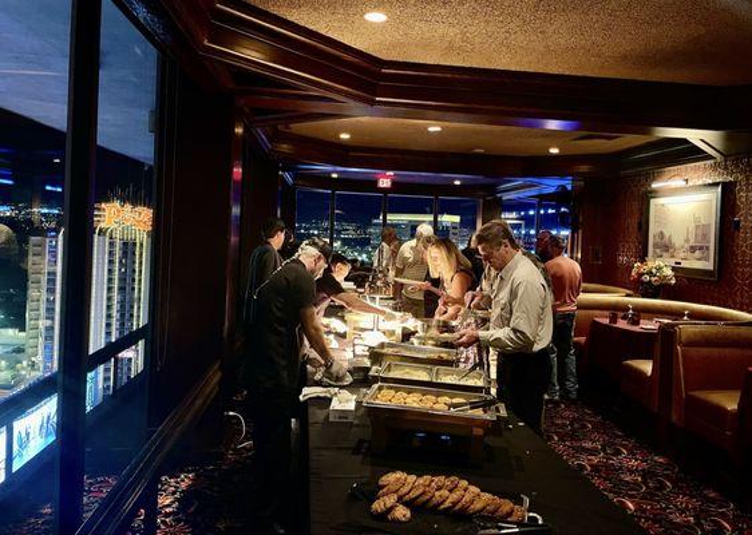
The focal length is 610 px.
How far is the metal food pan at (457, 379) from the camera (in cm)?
274.5
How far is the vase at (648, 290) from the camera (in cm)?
752.0
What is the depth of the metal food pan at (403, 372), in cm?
284.0
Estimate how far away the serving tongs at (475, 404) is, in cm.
215.8
